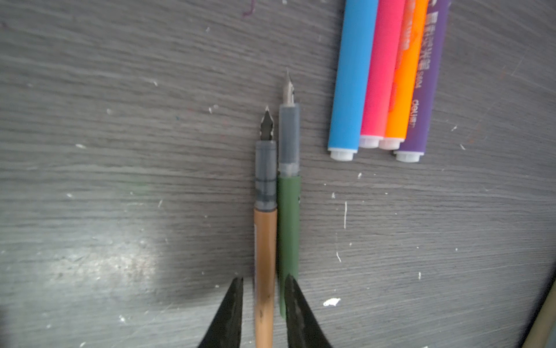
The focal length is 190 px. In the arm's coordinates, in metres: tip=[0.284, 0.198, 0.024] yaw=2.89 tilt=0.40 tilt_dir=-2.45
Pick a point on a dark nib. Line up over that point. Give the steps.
Dark nib: pixel (267, 122)
Spot straight below the gripper: (261, 280)
Gap right in the image ≈ 0.006 m
Gap up in the image ≈ 0.074 m
Image right, in the arm's axes = (cos(yaw), sin(yaw)) = (cos(2.89), sin(2.89)) = (-0.969, 0.249)
Image up, in the arm's axes = (-sin(yaw), cos(yaw)) = (-0.249, -0.969)
Move = gap right × image right + gap up × image up = 0.006 × (-0.969, 0.249) + 0.074 × (-0.249, -0.969) = (-0.024, -0.070) m
Goal = tip + move = (0.284, 0.198) + (-0.024, -0.070) = (0.260, 0.128) m
Distance to move = √((-0.024)² + (-0.070)²) = 0.074 m
Lined up already (within 0.02 m)? 0.074 ≥ 0.02, so no
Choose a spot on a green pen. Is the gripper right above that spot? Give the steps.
Green pen: pixel (288, 123)
Spot straight below the gripper: (261, 280)
Gap right in the image ≈ 0.014 m
Gap up in the image ≈ 0.073 m
Image right, in the arm's axes = (cos(yaw), sin(yaw)) = (cos(2.89), sin(2.89)) = (-0.969, 0.249)
Image up, in the arm's axes = (-sin(yaw), cos(yaw)) = (-0.249, -0.969)
Move = gap right × image right + gap up × image up = 0.014 × (-0.969, 0.249) + 0.073 × (-0.249, -0.969) = (-0.032, -0.067) m
Goal = tip + move = (0.284, 0.198) + (-0.032, -0.067) = (0.252, 0.131) m
Distance to move = √((-0.032)² + (-0.067)²) = 0.074 m
Lined up (within 0.02 m)? 0.074 ≥ 0.02, so no
